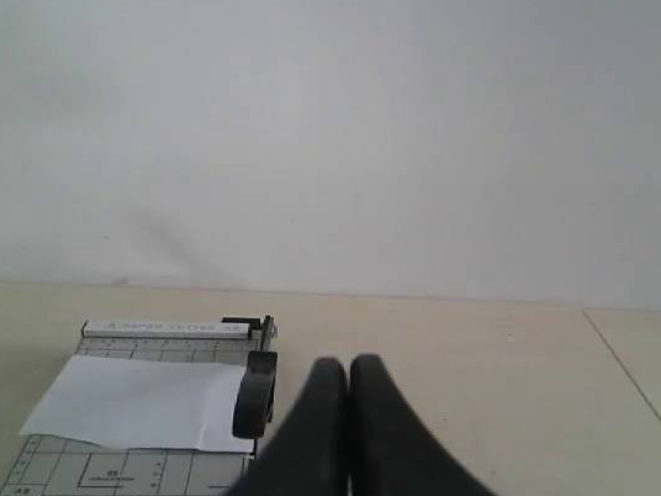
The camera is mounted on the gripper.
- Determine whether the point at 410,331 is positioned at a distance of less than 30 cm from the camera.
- Nope
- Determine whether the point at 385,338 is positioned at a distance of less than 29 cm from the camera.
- Nope
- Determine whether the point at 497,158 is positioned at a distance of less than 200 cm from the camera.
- Yep
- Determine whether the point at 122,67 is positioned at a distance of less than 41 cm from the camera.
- Nope
